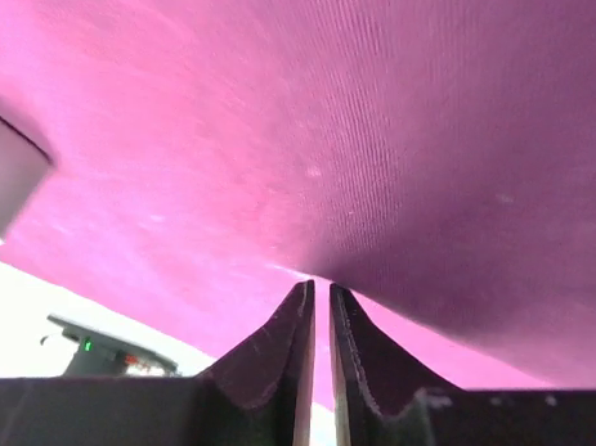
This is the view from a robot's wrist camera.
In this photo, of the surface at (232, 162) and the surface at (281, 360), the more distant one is the surface at (232, 162).
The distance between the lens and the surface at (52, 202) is 20.5 cm.
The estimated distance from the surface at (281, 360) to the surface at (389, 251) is 4.1 cm.
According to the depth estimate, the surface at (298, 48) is 7.7 cm from the camera.
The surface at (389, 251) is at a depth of 11.6 cm.
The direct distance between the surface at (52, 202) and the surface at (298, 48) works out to 16.1 cm.
